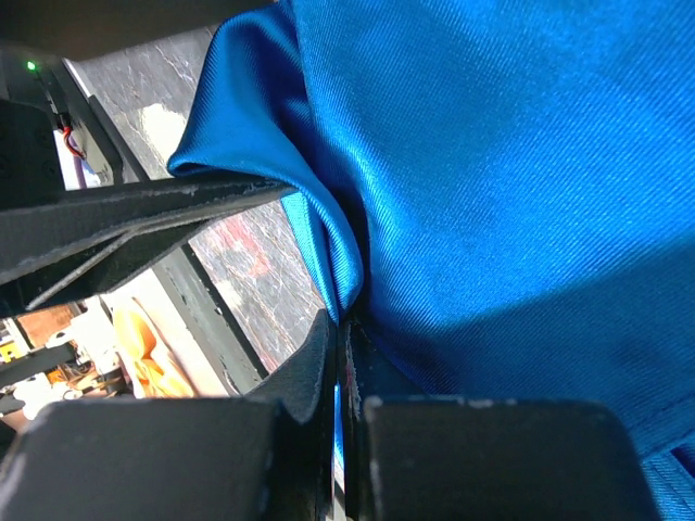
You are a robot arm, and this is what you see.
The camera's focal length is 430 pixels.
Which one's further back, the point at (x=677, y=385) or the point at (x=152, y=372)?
point at (x=152, y=372)
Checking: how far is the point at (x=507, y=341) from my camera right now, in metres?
0.095
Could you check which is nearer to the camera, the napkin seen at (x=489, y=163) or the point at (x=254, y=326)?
napkin seen at (x=489, y=163)
